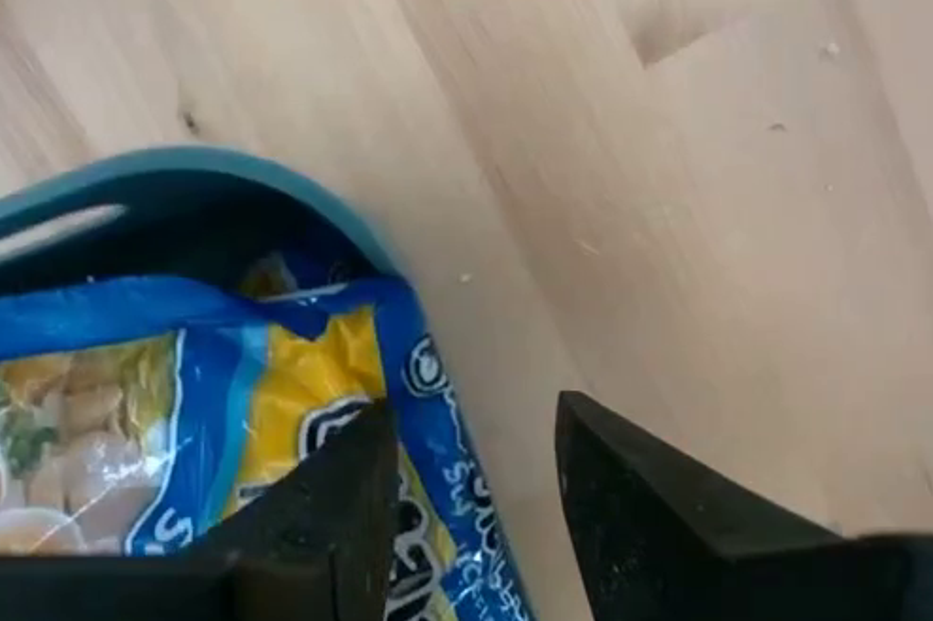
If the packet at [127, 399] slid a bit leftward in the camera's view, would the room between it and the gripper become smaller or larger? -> larger
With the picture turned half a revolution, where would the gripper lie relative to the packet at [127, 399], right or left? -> left
